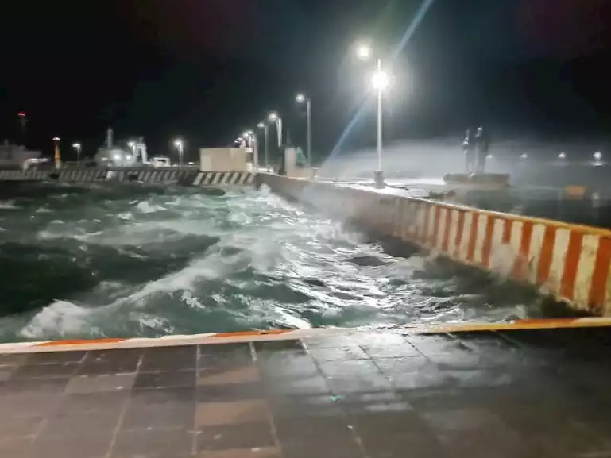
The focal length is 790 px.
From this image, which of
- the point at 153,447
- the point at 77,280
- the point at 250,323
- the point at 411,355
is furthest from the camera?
the point at 77,280

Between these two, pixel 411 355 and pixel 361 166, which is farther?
pixel 361 166

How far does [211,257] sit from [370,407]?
38.7 feet

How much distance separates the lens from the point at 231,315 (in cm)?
1015

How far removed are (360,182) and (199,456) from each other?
133 ft

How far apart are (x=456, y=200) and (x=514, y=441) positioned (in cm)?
1946

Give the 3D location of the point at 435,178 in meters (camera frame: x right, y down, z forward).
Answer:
(10.00, -3.90, 59.85)

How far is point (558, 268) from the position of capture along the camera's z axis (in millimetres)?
10099

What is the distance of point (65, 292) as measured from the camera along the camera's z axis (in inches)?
500

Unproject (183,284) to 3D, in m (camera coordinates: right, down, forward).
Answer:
(-1.89, 0.87, 12.40)

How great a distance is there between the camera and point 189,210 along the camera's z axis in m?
32.3

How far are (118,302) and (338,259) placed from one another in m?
5.57

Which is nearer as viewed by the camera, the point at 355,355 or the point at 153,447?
the point at 153,447

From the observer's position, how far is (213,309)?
1048 centimetres

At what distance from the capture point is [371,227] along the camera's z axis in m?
20.7

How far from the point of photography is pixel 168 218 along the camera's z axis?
28.1 meters

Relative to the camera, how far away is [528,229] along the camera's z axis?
11153mm

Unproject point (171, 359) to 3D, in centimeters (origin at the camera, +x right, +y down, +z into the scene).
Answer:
(-94, 91, 558)

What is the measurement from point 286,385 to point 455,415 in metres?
1.14

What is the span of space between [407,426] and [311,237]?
633 inches

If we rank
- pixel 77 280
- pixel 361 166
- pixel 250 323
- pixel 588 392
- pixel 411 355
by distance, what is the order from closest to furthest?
pixel 588 392 → pixel 411 355 → pixel 250 323 → pixel 77 280 → pixel 361 166

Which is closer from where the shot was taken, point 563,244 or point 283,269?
point 563,244

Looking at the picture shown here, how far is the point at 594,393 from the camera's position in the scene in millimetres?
4516
